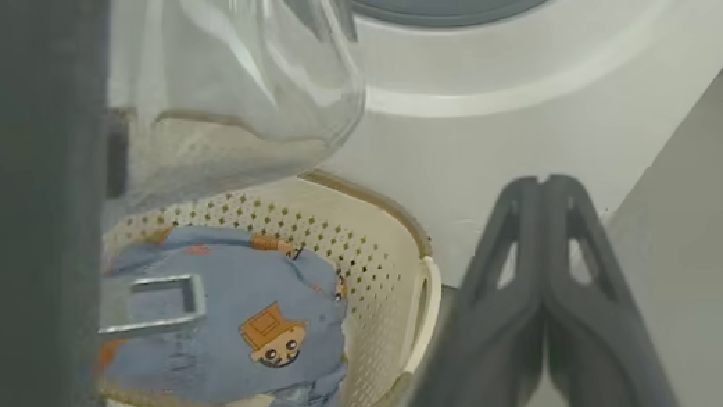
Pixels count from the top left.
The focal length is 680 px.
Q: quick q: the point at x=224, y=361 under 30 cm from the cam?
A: no
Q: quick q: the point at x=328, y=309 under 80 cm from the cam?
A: yes
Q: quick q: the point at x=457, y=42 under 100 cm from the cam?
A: yes
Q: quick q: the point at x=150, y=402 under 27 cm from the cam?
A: no
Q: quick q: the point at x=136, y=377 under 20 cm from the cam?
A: no
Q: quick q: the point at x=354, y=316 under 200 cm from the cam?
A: yes
